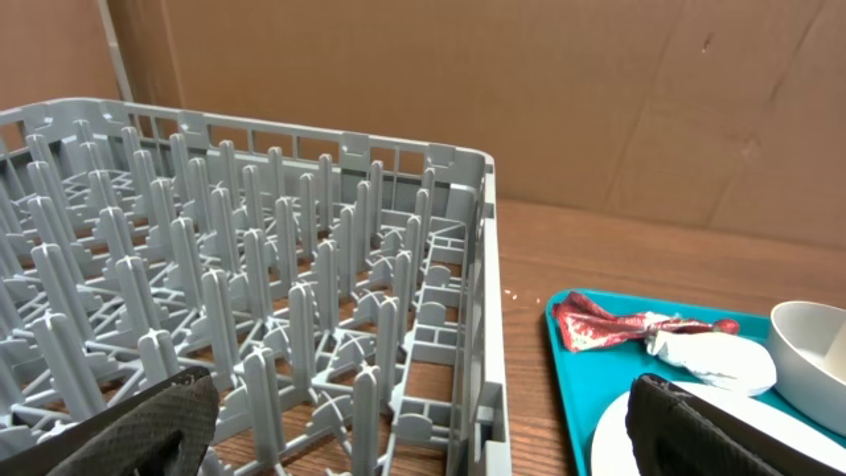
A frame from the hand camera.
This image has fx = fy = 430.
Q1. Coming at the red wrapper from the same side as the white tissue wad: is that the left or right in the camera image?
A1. Right

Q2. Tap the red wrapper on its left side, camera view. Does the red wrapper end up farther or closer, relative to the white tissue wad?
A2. Closer

